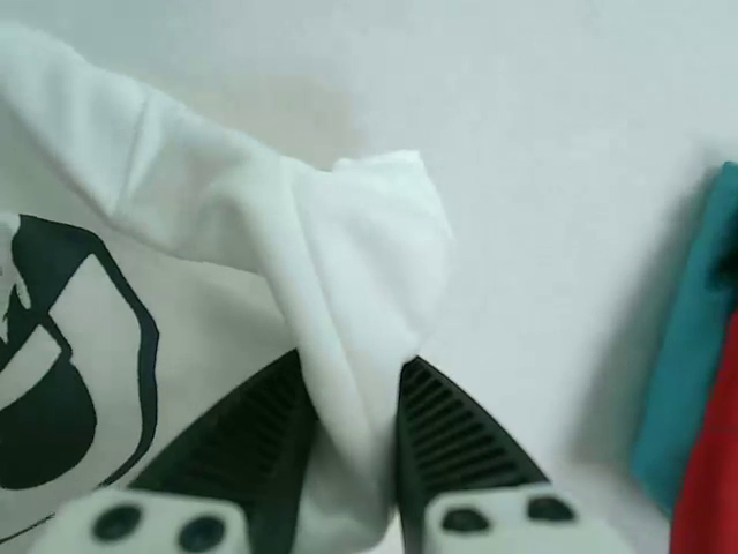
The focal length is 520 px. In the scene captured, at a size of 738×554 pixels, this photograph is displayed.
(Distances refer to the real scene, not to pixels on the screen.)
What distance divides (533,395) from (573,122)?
0.327 feet

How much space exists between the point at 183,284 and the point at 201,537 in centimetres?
9.8

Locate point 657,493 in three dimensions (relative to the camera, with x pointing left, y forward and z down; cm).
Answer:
(-8.8, 16.5, 6.8)

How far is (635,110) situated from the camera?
0.188 metres

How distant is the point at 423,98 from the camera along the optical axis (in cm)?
18.4

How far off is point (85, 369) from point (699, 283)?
0.195m

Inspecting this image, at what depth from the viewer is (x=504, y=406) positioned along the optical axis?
0.192m

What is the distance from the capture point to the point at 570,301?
0.191 metres

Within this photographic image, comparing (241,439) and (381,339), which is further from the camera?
(381,339)

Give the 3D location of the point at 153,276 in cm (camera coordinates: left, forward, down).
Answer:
(6.5, 14.9, 0.0)

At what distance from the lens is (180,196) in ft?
0.391

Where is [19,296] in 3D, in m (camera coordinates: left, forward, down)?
(0.098, 0.142, 0.005)

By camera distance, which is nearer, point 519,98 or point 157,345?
point 157,345

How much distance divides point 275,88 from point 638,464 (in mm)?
175

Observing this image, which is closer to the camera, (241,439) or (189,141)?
(241,439)

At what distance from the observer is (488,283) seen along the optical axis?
7.43 inches

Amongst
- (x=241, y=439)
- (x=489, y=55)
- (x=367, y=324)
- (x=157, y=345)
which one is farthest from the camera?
(x=489, y=55)

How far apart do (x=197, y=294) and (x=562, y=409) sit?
13.5 cm

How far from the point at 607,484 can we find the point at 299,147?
16.8 centimetres

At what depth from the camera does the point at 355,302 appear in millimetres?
107

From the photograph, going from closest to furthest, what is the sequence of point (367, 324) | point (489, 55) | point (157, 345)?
point (367, 324)
point (157, 345)
point (489, 55)

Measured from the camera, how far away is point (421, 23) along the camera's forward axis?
0.601ft

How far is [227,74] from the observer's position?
0.181 metres
